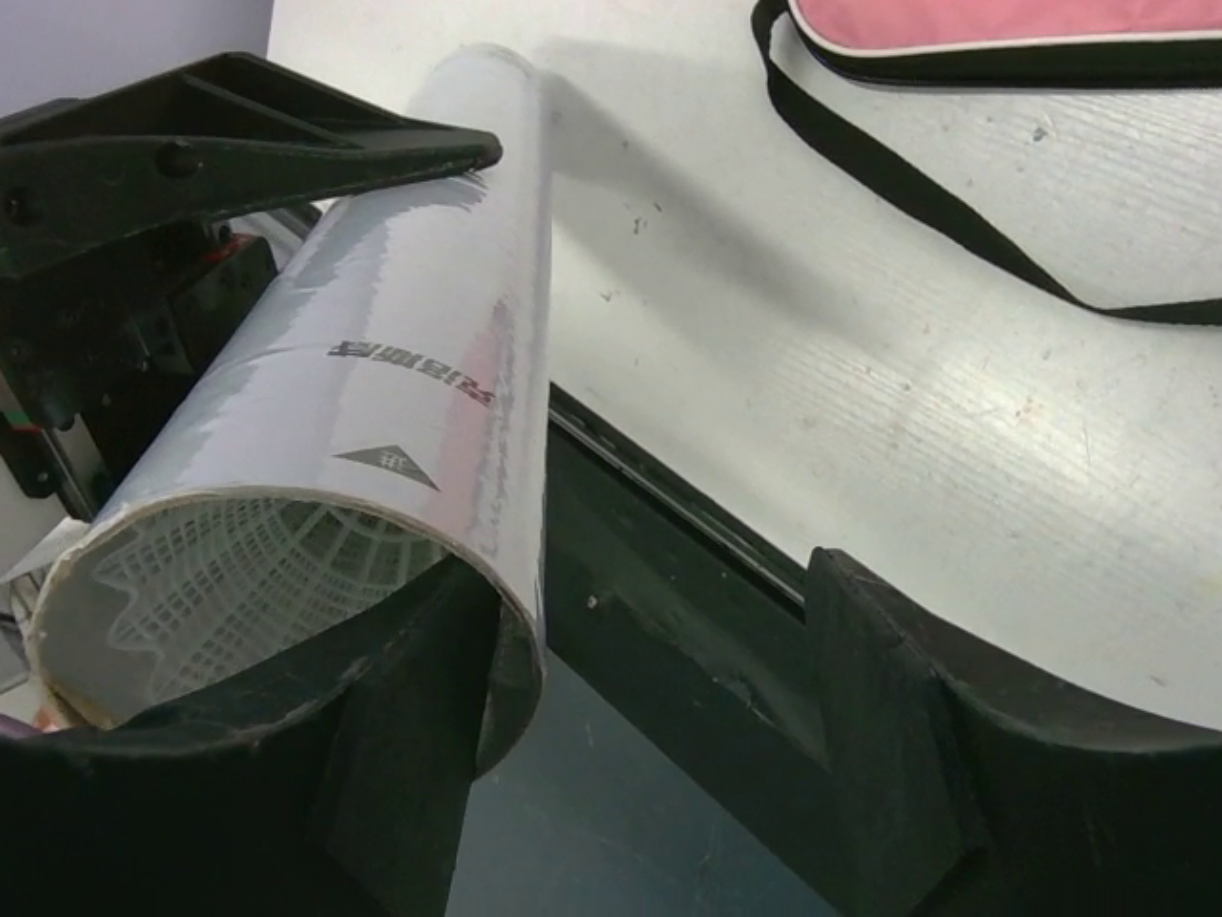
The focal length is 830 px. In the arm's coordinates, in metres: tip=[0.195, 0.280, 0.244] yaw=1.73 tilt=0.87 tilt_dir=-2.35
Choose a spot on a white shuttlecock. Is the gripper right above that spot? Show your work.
White shuttlecock: pixel (230, 575)
Spot straight below the gripper: (992, 402)
Offset right in the picture ≈ -0.050 m
Offset up in the picture ≈ 0.001 m
Picture right, in the arm's axes = (cos(yaw), sin(yaw)) = (cos(1.73), sin(1.73)) = (-0.159, 0.987)
Picture up, in the arm's axes = (-sin(yaw), cos(yaw)) = (-0.987, -0.159)
Move = offset right × picture right + offset up × picture up = -0.050 × (-0.159, 0.987) + 0.001 × (-0.987, -0.159) = (0.007, -0.050) m
New position = tip + move = (0.195, 0.280) + (0.007, -0.050) = (0.202, 0.230) m
Length of the move = √(0.007² + (-0.050)²) = 0.050 m
Lined up (within 0.02 m)? 0.050 ≥ 0.02, so no
